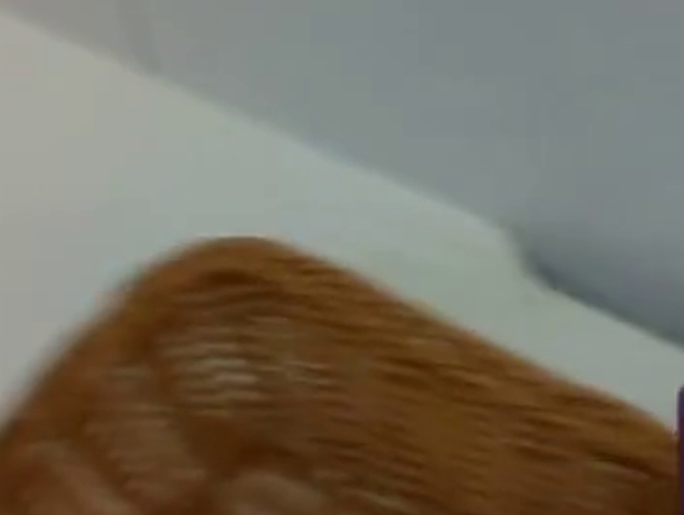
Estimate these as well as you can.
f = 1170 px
**Question:** Can you estimate how far the grey partition wall at (555, 53) is from the point at (457, 272)? Reply in plain English.
**Answer:** Straight line: 153 millimeters.

**Question:** What's the range from the camera to the grey partition wall at (555, 53)? Reply in plain English.
**Answer:** Maybe 572 millimeters.

**Question:** Depth-wise, the point at (656, 80) or the point at (457, 272): which comes first? Reply in plain English.
**Answer:** The point at (656, 80) is in front.

**Question:** Which is nearer to us in this shot, the point at (336, 110) or the point at (677, 155)? Reply in plain English.
**Answer:** That's the point at (677, 155).

